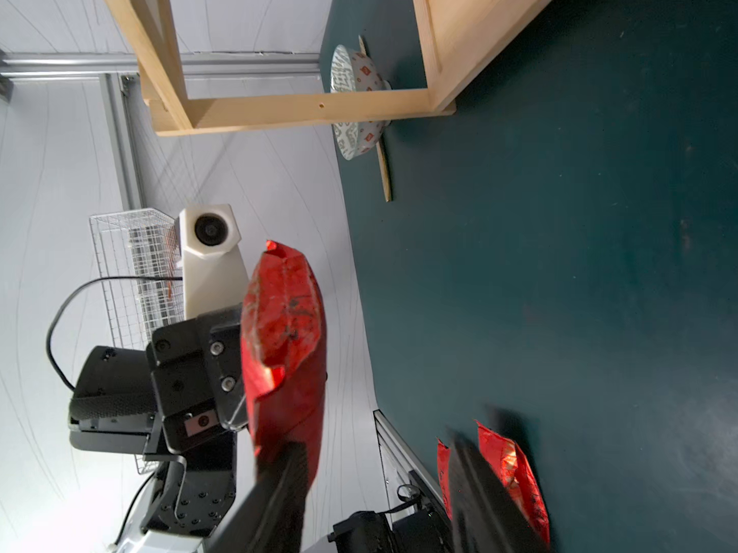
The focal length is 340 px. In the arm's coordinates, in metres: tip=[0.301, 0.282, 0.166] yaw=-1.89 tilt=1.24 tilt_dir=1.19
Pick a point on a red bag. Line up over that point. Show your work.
Red bag: pixel (503, 454)
Going straight down, the gripper lands at: (728, 352)
Gap right in the image ≈ -0.091 m
Gap up in the image ≈ -0.152 m
Image right, in the arm's axes = (cos(yaw), sin(yaw)) = (cos(-1.89), sin(-1.89)) = (-0.314, -0.949)
Image up, in the arm's axes = (-sin(yaw), cos(yaw)) = (0.949, -0.314)
Move = gap right * image right + gap up * image up = -0.091 * (-0.314, -0.949) + (-0.152) * (0.949, -0.314) = (-0.116, 0.134) m
Goal = tip + move = (0.301, 0.282) + (-0.116, 0.134) = (0.185, 0.416) m
Distance to move = sqrt((-0.116)^2 + 0.134^2) = 0.177 m
Already lined up (within 0.02 m)? 0.177 >= 0.02, so no
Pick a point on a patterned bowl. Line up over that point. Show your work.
Patterned bowl: pixel (356, 76)
Going straight down, the gripper lands at: (728, 352)
Gap right in the image ≈ -0.317 m
Gap up in the image ≈ 0.114 m
Image right, in the arm's axes = (cos(yaw), sin(yaw)) = (cos(-1.89), sin(-1.89)) = (-0.314, -0.949)
Image up, in the arm's axes = (-sin(yaw), cos(yaw)) = (0.949, -0.314)
Move = gap right * image right + gap up * image up = -0.317 * (-0.314, -0.949) + 0.114 * (0.949, -0.314) = (0.208, 0.265) m
Goal = tip + move = (0.301, 0.282) + (0.208, 0.265) = (0.509, 0.547) m
Distance to move = sqrt(0.208^2 + 0.265^2) = 0.337 m
Already lined up (within 0.02 m)? 0.337 >= 0.02, so no
